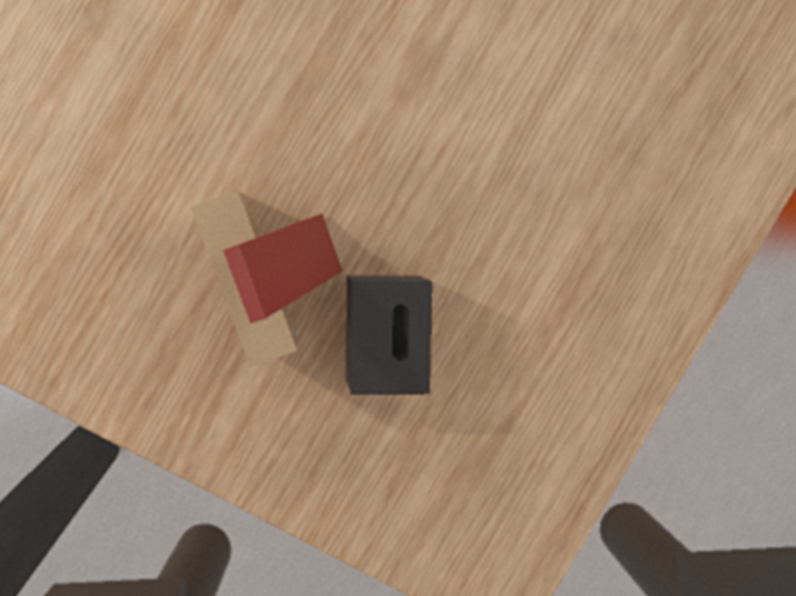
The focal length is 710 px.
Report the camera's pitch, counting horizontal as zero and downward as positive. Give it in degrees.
79°
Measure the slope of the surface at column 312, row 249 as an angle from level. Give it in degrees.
64°
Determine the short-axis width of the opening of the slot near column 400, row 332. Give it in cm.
1.2 centimetres
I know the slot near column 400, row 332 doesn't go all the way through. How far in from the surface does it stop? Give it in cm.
2.2 centimetres
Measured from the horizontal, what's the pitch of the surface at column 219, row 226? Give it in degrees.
0°
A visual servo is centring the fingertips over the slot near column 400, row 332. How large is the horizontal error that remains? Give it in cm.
5.2 centimetres
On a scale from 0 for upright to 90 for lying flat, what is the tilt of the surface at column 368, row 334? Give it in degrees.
90°
